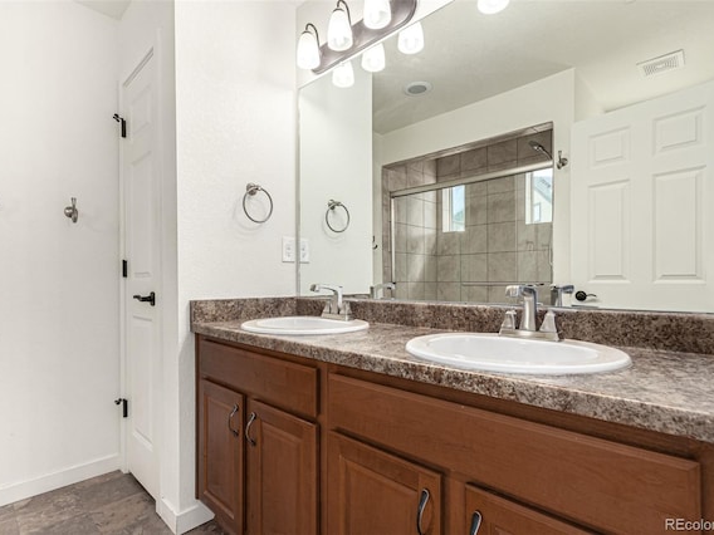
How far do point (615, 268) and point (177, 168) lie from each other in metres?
1.54

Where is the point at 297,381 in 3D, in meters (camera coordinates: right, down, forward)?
(-0.17, 0.32, 1.13)

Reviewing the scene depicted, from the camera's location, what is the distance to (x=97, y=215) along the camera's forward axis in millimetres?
2034

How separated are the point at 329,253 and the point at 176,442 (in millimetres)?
1051

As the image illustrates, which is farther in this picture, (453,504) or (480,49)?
(480,49)

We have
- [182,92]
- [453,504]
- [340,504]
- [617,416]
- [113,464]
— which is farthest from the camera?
[113,464]

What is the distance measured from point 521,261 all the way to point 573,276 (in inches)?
6.4

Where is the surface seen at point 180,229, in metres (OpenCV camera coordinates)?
(-0.70, -0.15, 1.55)

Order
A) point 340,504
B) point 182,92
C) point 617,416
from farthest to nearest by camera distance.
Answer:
point 182,92
point 340,504
point 617,416

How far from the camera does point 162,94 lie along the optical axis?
1.63 metres

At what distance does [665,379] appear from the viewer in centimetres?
71

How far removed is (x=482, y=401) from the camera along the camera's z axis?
756 millimetres

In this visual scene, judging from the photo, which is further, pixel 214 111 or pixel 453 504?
pixel 214 111

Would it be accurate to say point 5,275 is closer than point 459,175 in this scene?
No

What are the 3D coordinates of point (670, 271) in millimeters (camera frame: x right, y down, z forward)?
(780, 11, 1013)

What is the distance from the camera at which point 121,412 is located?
6.76 ft

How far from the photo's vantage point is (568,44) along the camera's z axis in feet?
4.03

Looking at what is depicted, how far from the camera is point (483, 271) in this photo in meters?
1.37

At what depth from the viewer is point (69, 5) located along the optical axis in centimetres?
196

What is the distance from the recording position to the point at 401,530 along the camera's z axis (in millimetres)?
868

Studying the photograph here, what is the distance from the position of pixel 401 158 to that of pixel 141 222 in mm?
1279

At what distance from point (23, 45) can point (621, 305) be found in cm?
266

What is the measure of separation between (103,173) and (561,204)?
216cm
